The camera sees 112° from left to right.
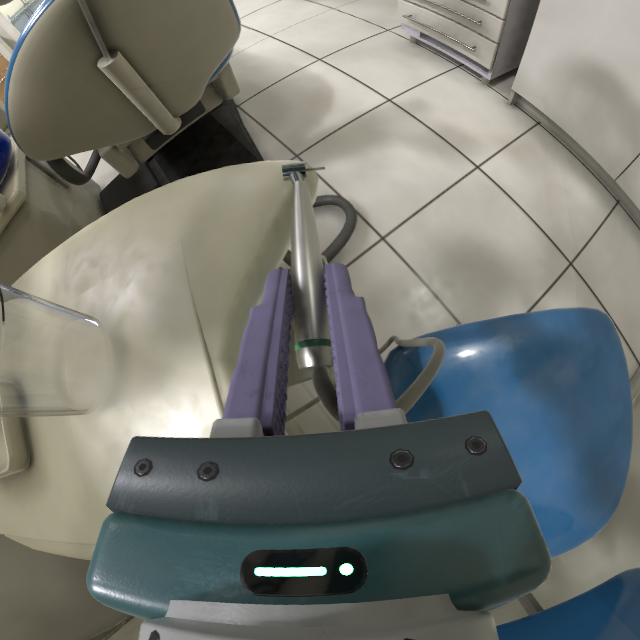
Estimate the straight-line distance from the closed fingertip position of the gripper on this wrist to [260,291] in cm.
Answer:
8.2

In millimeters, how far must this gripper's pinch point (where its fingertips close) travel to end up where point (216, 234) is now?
98

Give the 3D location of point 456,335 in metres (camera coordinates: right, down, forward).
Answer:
(0.176, 0.020, 0.396)

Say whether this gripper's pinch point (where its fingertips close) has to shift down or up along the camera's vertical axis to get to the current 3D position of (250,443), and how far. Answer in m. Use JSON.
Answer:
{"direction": "down", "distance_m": 0.045}

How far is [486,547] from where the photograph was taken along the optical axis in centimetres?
3.7

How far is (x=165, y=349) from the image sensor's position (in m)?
0.210

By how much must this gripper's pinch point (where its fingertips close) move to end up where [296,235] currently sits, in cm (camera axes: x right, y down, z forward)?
(-0.6, -2.4, 0.1)

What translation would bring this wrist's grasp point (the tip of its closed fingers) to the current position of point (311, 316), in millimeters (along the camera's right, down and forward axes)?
(2, 19, -14)

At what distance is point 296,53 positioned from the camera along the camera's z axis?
1.213 meters

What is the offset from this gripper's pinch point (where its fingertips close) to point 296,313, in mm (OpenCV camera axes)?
(-5, 17, -10)

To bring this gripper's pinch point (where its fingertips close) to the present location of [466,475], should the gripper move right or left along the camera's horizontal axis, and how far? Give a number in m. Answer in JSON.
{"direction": "right", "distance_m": 0.032}

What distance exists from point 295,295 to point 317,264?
0.064 feet

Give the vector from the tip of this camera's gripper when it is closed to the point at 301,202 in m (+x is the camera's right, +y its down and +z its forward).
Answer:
(-0.004, -0.045, 0.007)

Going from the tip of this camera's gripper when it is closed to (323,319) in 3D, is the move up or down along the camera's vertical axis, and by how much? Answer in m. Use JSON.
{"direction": "down", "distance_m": 0.020}

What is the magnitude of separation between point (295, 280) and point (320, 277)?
0.012 metres

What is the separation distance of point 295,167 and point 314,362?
0.117 metres

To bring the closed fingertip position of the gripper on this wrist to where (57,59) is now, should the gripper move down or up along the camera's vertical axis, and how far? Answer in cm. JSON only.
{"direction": "up", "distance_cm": 39.9}

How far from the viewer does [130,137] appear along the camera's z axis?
0.589 metres

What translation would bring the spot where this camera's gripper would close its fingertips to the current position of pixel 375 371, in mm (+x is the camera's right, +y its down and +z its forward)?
(22, 35, -75)

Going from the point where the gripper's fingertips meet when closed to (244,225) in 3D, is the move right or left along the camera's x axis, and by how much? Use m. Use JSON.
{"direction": "left", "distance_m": 0.048}
